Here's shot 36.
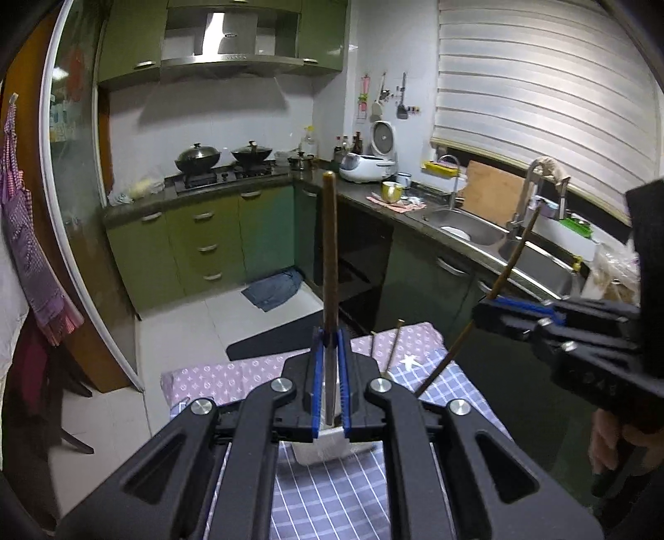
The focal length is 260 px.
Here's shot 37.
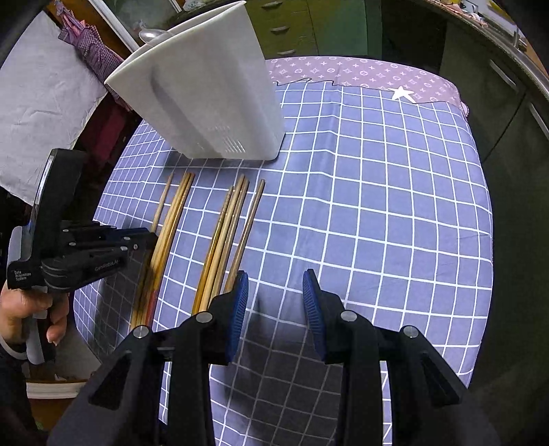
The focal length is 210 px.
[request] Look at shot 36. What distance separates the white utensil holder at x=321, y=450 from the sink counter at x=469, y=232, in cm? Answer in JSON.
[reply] {"answer_cm": 99.9}
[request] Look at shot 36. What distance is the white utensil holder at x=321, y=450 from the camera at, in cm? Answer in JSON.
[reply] {"answer_cm": 27.6}
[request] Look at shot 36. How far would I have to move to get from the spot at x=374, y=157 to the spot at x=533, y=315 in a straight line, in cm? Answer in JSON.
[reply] {"answer_cm": 173.0}
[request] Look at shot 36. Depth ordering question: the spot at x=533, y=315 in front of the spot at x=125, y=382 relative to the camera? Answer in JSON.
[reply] {"answer": true}
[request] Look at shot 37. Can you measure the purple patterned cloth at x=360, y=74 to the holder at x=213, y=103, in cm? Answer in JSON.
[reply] {"answer_cm": 24.2}
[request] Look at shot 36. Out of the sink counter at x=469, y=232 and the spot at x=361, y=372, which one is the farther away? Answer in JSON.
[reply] {"answer": "sink counter at x=469, y=232"}
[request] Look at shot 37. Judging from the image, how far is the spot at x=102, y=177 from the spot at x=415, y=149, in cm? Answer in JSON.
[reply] {"answer_cm": 164.7}
